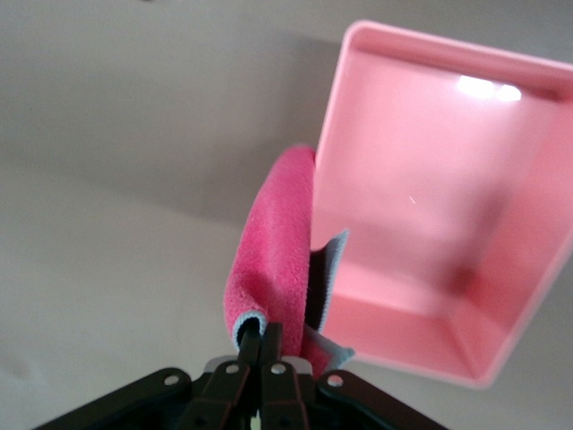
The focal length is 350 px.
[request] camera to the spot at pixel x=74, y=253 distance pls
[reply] 50.2 centimetres
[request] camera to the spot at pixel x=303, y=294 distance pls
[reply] 16.8 centimetres
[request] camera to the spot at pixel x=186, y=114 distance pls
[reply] 40.7 centimetres
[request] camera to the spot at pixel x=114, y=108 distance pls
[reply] 41.5 centimetres
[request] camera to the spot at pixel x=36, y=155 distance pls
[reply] 45.0 centimetres
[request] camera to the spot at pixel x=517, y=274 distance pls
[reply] 36.4 centimetres
